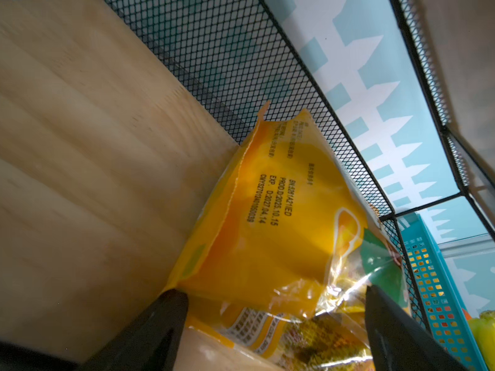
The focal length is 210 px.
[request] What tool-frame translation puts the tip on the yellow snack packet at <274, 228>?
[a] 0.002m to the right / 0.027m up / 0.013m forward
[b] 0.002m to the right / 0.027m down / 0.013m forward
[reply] [a] 0.002m to the right / 0.027m up / 0.013m forward
